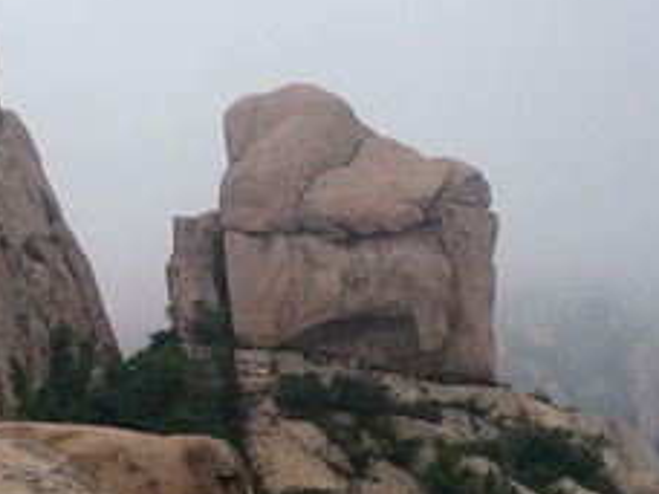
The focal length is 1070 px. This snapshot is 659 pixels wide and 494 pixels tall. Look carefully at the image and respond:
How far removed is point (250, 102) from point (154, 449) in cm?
4545

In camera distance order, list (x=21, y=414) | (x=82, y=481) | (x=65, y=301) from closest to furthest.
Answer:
(x=82, y=481) < (x=21, y=414) < (x=65, y=301)

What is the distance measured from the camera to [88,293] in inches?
1721

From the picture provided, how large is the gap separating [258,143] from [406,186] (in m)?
7.83

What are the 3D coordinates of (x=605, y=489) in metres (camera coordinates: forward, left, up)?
(39.37, -9.95, -8.82)

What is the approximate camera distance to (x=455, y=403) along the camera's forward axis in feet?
141

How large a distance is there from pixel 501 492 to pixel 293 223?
16707 millimetres

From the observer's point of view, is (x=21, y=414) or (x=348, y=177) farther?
(x=348, y=177)

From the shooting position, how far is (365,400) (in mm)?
40025

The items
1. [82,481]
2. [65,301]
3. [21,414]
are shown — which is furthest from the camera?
[65,301]

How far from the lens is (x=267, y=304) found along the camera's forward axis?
45261 millimetres

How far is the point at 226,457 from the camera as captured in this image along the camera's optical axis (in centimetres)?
1141

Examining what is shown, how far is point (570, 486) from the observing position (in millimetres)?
38209

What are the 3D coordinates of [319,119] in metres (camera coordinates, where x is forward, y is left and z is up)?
(51.54, 0.54, 6.09)

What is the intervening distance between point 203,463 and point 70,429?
1.43m

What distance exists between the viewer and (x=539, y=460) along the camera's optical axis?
4043 cm

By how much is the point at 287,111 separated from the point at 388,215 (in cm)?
945

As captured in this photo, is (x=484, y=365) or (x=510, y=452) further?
(x=484, y=365)

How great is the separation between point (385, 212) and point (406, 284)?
11.2ft

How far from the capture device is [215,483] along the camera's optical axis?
36.6 ft

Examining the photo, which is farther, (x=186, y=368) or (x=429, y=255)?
(x=429, y=255)

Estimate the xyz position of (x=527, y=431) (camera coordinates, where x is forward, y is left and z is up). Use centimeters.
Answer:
(4152, -754, -712)

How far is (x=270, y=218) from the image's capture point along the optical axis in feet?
156
